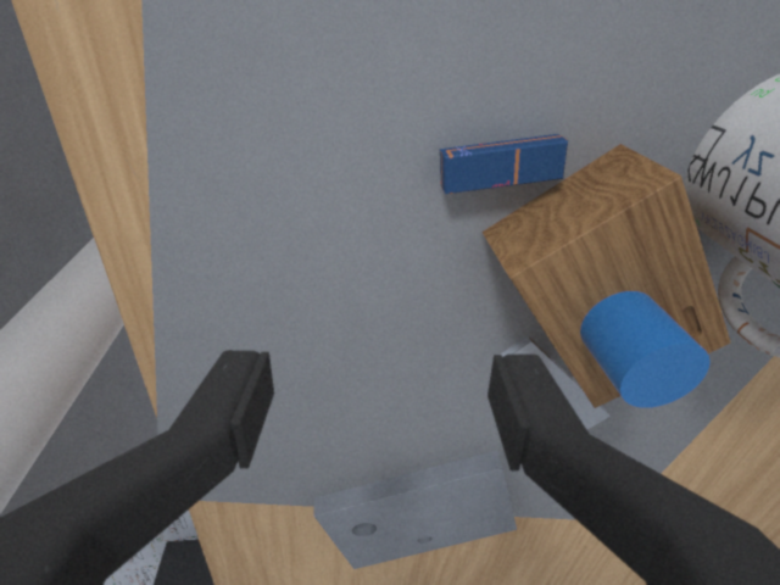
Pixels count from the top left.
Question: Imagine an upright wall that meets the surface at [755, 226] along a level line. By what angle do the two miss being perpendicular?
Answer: 88 degrees

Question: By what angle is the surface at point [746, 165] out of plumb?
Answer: 2 degrees

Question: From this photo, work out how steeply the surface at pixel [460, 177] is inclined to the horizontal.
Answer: 0 degrees

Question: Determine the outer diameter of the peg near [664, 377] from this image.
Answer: 3.6 cm

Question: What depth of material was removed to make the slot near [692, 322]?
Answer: 0.3 cm

